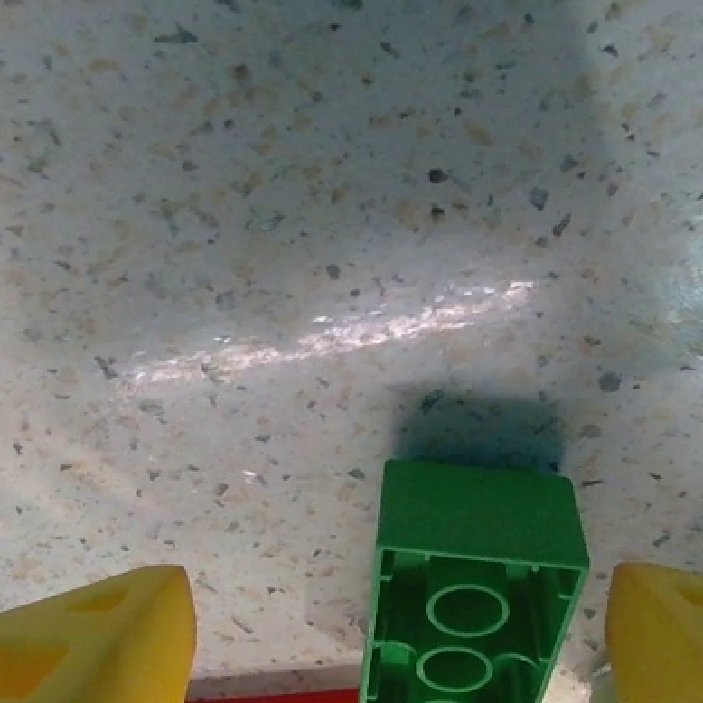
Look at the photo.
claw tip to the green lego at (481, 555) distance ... 0.6 inches
